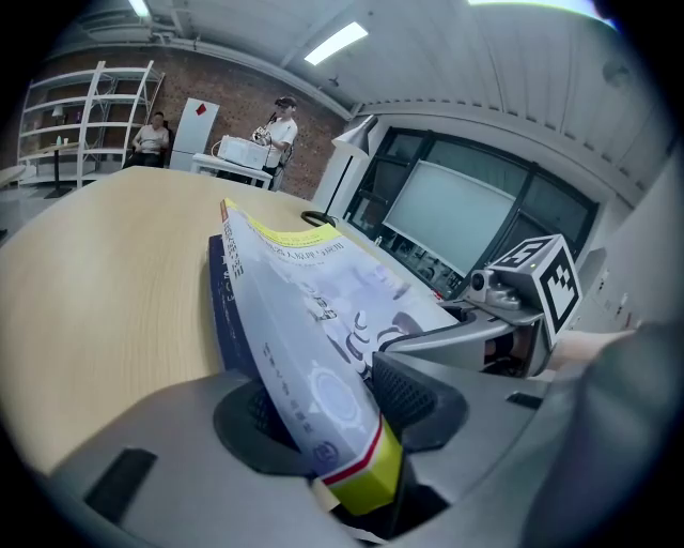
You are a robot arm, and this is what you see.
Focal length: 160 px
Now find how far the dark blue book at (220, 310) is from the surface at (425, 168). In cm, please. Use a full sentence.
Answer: distance from the surface at (425, 168) to the dark blue book at (220, 310) is roughly 302 cm
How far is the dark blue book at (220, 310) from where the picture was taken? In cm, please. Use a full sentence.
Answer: The dark blue book at (220, 310) sits 11 cm from the camera.
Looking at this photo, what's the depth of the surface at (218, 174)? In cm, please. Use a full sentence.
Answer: As far as I can tell, the surface at (218, 174) is 199 cm from the camera.
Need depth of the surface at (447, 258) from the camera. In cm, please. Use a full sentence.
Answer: In camera coordinates, the surface at (447, 258) has a depth of 197 cm.
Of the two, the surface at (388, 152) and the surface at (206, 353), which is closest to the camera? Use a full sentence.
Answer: In the depth comparison of the surface at (388, 152) and the surface at (206, 353), the closer one is the surface at (206, 353).
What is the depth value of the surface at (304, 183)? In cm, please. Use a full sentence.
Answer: From the lens, the surface at (304, 183) is about 348 cm away.
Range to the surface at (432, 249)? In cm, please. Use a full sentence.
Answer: The distance from the camera to the surface at (432, 249) is 212 cm.
